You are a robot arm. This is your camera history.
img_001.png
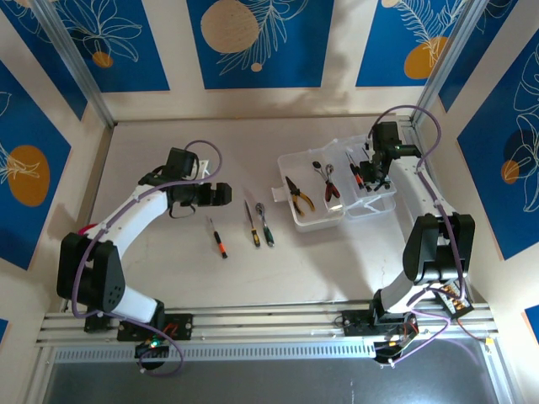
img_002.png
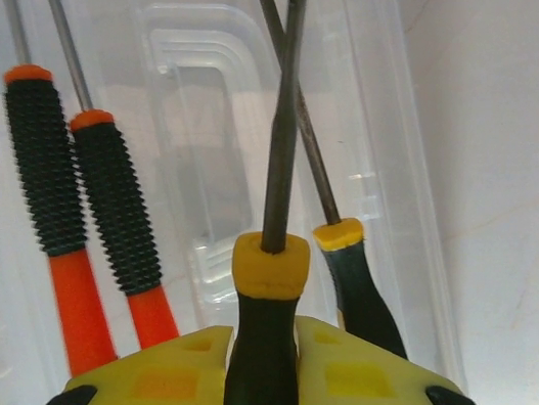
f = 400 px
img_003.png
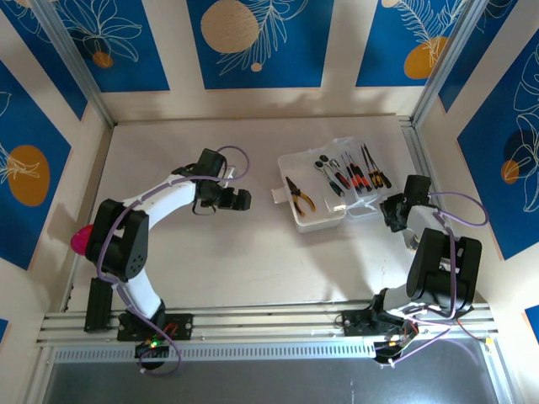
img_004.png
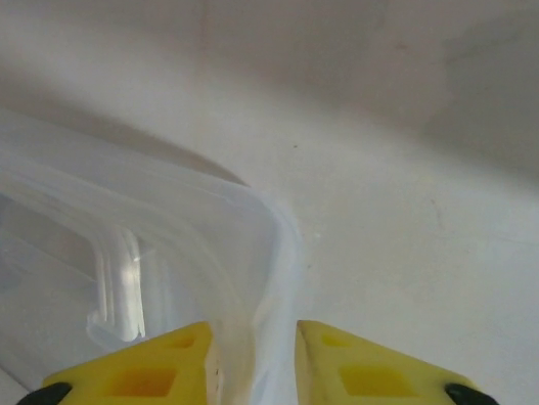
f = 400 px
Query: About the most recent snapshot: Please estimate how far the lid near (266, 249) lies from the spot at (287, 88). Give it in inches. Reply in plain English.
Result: Estimated: 1.9 inches.
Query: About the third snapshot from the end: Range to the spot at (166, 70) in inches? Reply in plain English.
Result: 8.2 inches.
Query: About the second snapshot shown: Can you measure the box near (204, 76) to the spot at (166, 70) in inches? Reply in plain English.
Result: Best guess: 0.8 inches.
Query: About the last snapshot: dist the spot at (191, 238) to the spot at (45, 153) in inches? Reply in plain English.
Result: About 3.0 inches.
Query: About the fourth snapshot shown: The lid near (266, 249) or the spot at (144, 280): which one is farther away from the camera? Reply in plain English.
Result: The spot at (144, 280) is farther.
